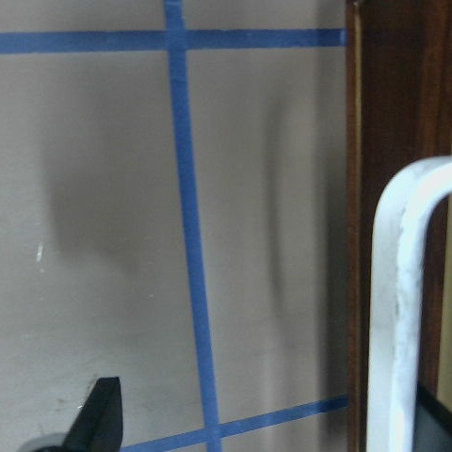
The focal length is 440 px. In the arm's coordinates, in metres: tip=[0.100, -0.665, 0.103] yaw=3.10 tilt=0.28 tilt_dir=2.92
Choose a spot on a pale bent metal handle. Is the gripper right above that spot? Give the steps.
Pale bent metal handle: at (410, 197)
Going straight down, the gripper lands at: (190, 295)
Error right in the picture: about 0.039 m
Error up in the picture: about 0.070 m
Picture right, in the arm's axes = (cos(yaw), sin(yaw)) = (cos(3.10), sin(3.10)) = (-0.999, 0.042)
Picture up, in the arm's axes = (-sin(yaw), cos(yaw)) = (-0.042, -0.999)
Move = error right * picture right + error up * picture up = 0.039 * (-0.999, 0.042) + 0.070 * (-0.042, -0.999) = (-0.042, -0.068) m
Goal = tip + move = (0.100, -0.665) + (-0.042, -0.068) = (0.058, -0.733) m
Distance to move = sqrt((-0.042)^2 + (-0.068)^2) = 0.080 m
Lined up (within 0.02 m)? 0.080 >= 0.02, so no
